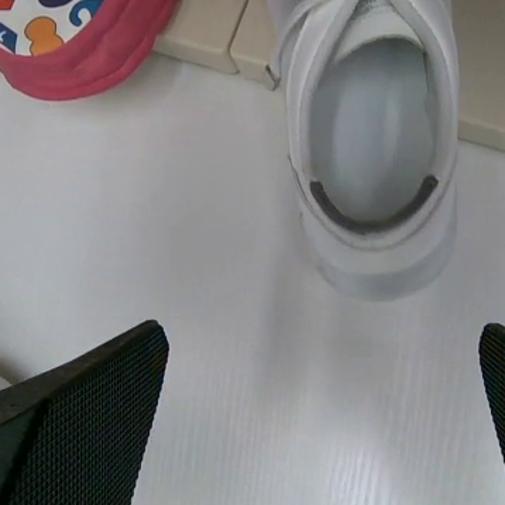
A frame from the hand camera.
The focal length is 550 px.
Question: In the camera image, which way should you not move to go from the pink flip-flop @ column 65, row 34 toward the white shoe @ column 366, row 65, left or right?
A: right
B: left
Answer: B

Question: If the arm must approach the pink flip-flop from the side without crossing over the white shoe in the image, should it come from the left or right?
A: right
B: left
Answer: B

